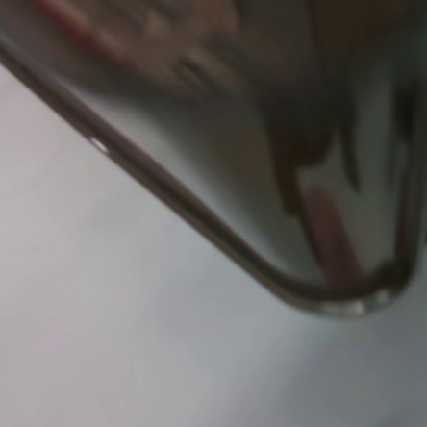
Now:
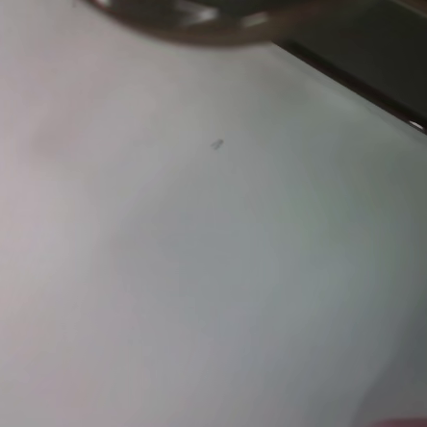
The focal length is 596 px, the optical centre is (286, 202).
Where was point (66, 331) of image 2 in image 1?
[114, 373]
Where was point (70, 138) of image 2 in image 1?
[122, 214]
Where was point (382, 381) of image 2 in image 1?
[366, 424]
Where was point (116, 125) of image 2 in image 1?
[160, 206]
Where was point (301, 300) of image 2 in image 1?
[305, 356]
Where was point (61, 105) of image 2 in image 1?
[115, 186]
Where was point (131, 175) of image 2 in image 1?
[171, 247]
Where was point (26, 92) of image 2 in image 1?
[86, 174]
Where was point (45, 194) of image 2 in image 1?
[100, 259]
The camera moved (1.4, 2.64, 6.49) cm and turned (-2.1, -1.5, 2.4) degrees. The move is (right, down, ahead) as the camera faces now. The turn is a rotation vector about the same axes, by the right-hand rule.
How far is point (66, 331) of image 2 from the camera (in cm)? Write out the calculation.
Same point in image 1: (114, 373)
Lens distortion: small
Corrected for the turn = (114, 373) rotated by (2.1, 1.5, -2.4) degrees = (139, 355)
Disparity in x = 139 - 66 = 73 px
Pixels from centre = 139 - 286 = -147 px
Depth = (focal length · move right - pixels from centre · move ahead) / disparity = (596 · 1.4 - (-147) · 6.49) / 73 = (834.4 - (-954.03)) / 73 = 1788.43 / 73 = 24.5 cm
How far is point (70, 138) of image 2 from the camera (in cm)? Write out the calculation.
Same point in image 1: (122, 214)
Lens distortion: small
Corrected for the turn = (122, 214) rotated by (2.1, 1.5, -2.4) degrees = (139, 199)
Disparity in x = 139 - 70 = 69 px
Pixels from centre = 139 - 286 = -147 px
Depth = (focal length · move right - pixels from centre · move ahead) / disparity = (596 · 1.4 - (-147) · 6.49) / 69 = (834.4 - (-954.03)) / 69 = 1788.43 / 69 = 25.9 cm
